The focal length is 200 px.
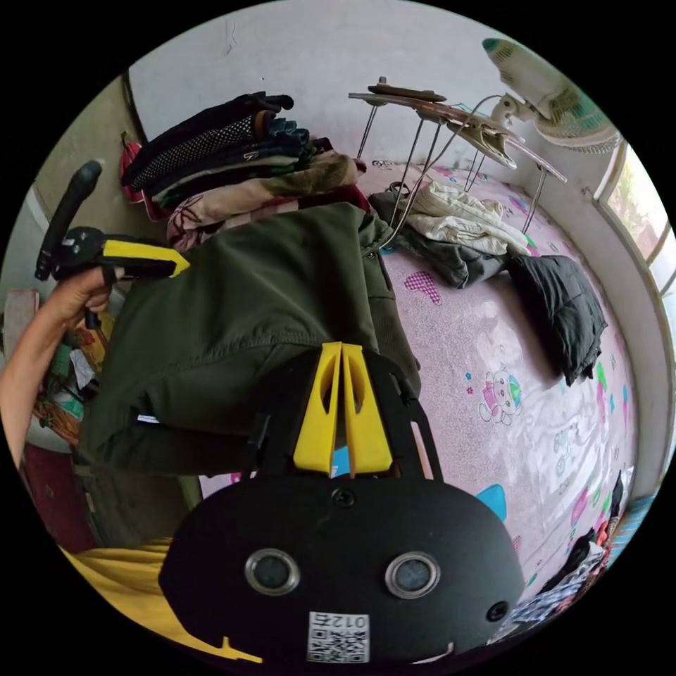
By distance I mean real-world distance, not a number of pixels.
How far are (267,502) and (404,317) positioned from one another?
344 mm

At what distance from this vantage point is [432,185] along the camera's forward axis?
0.317 meters

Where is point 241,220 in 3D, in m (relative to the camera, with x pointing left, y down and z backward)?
(0.219, -0.275, -0.354)

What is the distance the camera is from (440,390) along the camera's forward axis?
29.3 centimetres

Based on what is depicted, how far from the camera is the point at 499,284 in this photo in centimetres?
39.2

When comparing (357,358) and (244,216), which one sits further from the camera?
(244,216)

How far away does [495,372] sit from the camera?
0.305 m

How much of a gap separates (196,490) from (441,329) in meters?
0.507

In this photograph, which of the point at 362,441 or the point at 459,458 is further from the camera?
the point at 459,458

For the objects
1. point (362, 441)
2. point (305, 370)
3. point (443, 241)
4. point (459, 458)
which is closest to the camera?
point (362, 441)

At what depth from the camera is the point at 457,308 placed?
13.97 inches

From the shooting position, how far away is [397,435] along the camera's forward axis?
0.219 ft

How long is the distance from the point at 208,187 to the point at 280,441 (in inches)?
20.39

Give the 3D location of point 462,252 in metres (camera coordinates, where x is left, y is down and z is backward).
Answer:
(-0.255, -0.191, -0.337)

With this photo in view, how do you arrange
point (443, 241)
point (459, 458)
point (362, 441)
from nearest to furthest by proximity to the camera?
1. point (362, 441)
2. point (459, 458)
3. point (443, 241)

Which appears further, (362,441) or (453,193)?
(453,193)

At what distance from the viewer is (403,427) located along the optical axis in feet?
0.228

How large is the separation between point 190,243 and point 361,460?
54.0cm

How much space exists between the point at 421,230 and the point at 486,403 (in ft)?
1.194

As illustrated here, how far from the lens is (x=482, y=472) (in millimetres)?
237

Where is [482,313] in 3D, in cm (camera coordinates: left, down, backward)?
(-30.2, -6.6, -35.3)

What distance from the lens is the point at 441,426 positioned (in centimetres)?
27.1
